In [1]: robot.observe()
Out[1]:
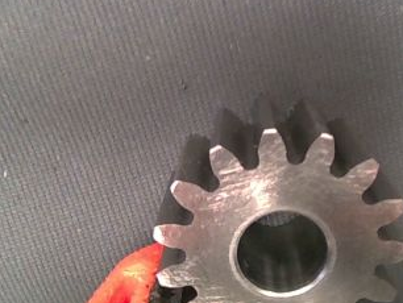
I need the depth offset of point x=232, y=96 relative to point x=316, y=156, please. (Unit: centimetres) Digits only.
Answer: 2.6
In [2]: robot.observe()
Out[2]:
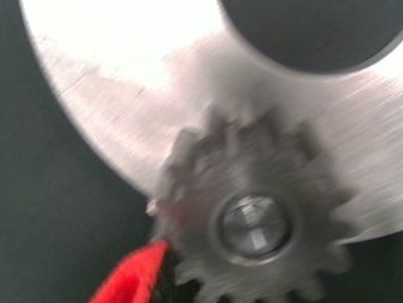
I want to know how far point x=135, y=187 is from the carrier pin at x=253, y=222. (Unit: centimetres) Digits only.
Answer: 4.3
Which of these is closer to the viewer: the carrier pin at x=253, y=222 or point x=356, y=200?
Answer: carrier pin at x=253, y=222
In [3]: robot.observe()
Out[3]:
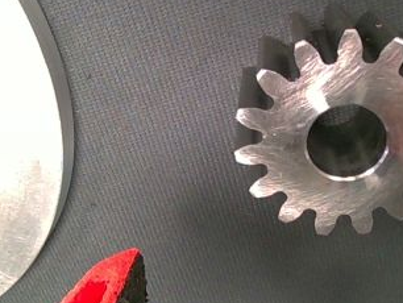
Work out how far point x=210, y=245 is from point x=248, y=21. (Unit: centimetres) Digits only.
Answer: 6.1
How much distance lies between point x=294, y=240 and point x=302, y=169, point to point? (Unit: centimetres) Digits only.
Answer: 4.3
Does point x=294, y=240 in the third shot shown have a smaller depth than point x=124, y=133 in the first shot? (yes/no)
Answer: No.
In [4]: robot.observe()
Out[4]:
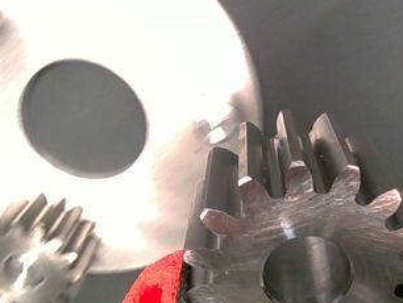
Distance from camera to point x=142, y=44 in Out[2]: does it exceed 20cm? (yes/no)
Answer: No.
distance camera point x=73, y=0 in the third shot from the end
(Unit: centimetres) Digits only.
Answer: 11.7
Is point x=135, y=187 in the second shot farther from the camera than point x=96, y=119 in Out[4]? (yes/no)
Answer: No.
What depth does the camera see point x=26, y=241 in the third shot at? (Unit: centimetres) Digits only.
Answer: 13.2
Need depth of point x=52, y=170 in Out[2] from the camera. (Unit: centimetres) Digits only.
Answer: 13.4
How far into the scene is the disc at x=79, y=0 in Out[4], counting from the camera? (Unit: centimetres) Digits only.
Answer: 18.7
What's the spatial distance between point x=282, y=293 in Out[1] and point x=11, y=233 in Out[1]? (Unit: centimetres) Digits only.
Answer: 6.1
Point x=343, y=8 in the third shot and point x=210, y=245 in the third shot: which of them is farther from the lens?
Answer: point x=210, y=245 in the third shot
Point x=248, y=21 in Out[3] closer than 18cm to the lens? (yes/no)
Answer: Yes.
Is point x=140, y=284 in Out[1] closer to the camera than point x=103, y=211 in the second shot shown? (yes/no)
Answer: Yes.
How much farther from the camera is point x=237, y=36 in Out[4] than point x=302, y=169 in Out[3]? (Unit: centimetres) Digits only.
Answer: 9.1
